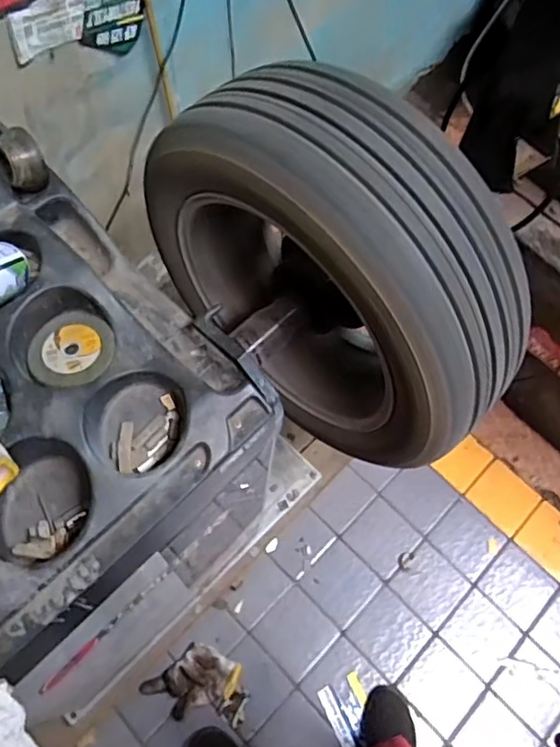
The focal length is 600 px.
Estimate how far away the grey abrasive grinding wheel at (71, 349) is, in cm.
67.2
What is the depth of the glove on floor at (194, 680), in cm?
129.7
